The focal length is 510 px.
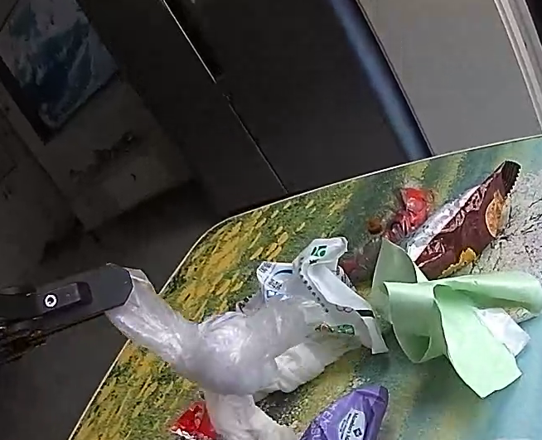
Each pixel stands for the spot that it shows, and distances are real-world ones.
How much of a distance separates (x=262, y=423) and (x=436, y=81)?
3.767 ft

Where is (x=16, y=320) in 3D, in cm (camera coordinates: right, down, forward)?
(-10.3, 3.1, 18.3)

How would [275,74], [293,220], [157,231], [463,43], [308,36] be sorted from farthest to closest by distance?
[157,231] → [275,74] → [308,36] → [463,43] → [293,220]

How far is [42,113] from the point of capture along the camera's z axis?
3269 mm

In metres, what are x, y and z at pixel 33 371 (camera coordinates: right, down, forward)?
(-1.302, 0.685, 2.431)

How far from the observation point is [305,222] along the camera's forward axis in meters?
0.469

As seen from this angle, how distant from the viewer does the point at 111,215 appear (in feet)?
10.774

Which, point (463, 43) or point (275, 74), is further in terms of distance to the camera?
point (275, 74)

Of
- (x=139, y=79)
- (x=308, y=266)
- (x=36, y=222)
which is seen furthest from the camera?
(x=36, y=222)

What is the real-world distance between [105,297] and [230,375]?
65mm

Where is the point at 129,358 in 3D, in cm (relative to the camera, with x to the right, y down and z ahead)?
(-14.4, 12.6, 48.1)

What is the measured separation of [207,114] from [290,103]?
14.17 inches

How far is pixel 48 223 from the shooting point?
14.439ft

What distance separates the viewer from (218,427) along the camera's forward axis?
22.1 cm

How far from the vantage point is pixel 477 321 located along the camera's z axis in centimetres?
21.6

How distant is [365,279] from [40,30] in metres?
3.123

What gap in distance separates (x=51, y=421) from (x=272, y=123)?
1.383m

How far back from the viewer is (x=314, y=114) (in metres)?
1.501

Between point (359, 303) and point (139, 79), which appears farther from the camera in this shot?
point (139, 79)

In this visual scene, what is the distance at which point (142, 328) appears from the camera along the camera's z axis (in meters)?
0.219

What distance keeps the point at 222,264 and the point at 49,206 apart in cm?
438.6

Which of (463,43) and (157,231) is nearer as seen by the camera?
(463,43)

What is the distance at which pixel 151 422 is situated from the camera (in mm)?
363
